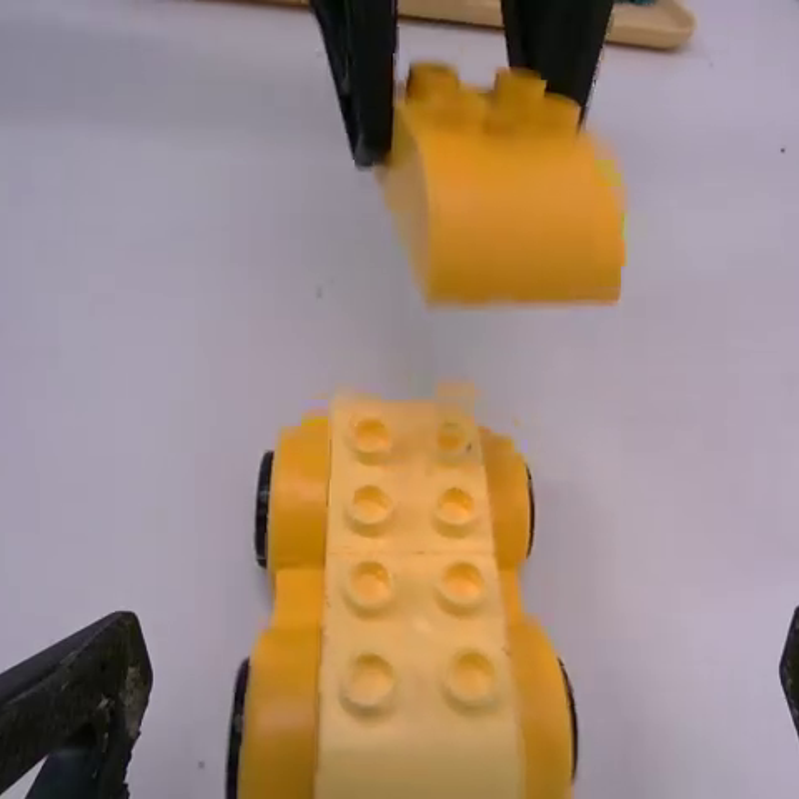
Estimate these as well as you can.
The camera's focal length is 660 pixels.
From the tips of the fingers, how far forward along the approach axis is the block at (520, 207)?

Approximately 1.2in.

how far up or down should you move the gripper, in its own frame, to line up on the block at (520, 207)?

Up: 2.3in.

